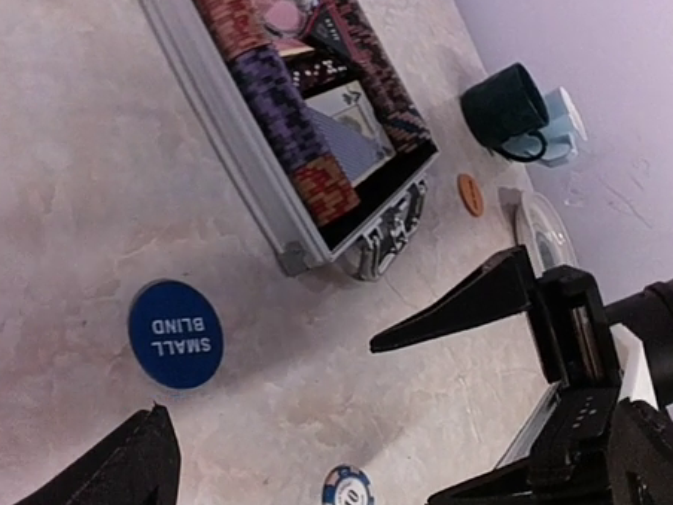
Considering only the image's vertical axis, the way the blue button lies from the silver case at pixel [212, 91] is down.
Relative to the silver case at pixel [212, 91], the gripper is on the right.
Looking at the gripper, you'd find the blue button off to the left in this shot.
